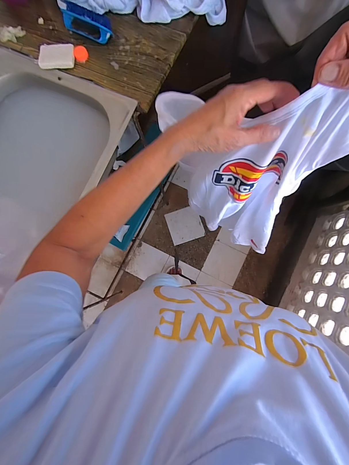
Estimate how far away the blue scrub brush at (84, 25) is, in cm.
51.3
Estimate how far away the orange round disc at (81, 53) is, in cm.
53.3
